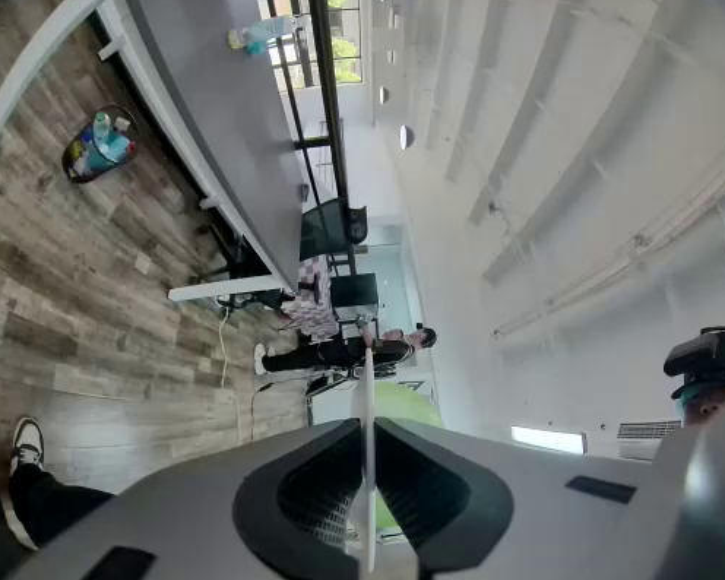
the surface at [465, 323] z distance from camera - 3.65 meters
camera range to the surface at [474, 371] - 3.36 meters
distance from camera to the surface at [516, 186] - 2.78 meters
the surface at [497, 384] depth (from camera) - 3.14 meters
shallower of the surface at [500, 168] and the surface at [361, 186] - The surface at [500, 168]
